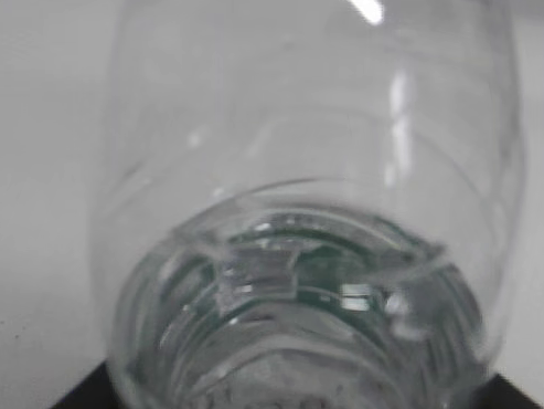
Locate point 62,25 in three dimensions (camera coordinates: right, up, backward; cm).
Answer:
(-15.3, 13.0, -40.1)

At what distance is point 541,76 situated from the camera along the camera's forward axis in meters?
0.334

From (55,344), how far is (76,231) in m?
0.056

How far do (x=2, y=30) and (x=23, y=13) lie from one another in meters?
0.039

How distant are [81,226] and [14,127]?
0.302 feet

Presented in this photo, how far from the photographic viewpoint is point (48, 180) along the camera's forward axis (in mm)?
241

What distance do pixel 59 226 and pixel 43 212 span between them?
1.2 centimetres

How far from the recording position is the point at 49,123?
0.923 ft

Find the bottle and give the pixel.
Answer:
(309, 236)

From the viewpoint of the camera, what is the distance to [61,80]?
1.066 feet

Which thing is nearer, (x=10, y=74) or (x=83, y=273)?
(x=83, y=273)

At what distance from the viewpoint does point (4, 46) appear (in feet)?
1.183

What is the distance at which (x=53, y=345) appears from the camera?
0.555 feet

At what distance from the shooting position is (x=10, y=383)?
156 mm

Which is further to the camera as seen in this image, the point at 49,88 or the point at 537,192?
the point at 49,88

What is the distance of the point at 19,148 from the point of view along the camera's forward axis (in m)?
0.261

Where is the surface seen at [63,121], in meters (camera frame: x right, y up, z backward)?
(-0.108, 0.043, -0.284)
